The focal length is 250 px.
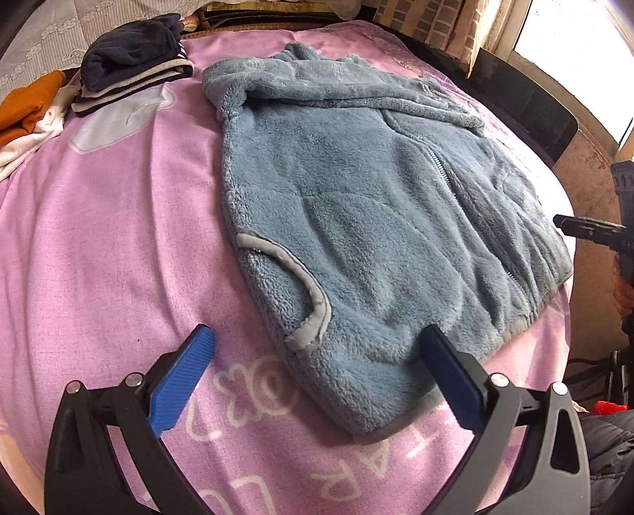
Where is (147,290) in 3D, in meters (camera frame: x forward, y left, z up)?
(0.107, 0.087, -0.017)

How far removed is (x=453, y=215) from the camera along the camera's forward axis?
15.9 cm

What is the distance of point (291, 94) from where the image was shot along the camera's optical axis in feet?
0.616

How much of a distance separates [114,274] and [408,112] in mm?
314

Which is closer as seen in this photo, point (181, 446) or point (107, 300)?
point (181, 446)

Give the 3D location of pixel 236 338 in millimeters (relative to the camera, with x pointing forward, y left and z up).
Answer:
(104, 36, -36)

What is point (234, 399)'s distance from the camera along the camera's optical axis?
0.293ft

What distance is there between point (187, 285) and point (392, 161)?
163 millimetres

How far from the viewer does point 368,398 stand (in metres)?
0.083

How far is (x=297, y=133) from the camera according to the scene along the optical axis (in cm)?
17.6

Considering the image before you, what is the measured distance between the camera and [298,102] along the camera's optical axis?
204 mm

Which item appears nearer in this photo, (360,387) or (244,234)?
(360,387)

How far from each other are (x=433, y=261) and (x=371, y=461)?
108 millimetres

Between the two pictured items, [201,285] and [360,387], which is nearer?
[360,387]

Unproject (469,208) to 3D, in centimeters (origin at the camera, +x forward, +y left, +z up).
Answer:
(17.3, -12.3, 4.0)

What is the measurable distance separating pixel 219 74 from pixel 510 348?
0.358 meters

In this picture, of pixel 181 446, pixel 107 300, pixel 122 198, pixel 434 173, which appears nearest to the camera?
pixel 181 446

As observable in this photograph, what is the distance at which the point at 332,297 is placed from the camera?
0.353ft

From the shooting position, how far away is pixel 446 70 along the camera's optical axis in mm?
488

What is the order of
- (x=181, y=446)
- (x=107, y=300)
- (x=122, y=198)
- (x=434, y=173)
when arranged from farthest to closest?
(x=434, y=173) > (x=122, y=198) > (x=107, y=300) > (x=181, y=446)

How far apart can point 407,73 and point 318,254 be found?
0.520m

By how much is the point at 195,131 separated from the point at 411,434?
0.252m

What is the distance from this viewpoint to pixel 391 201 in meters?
0.152
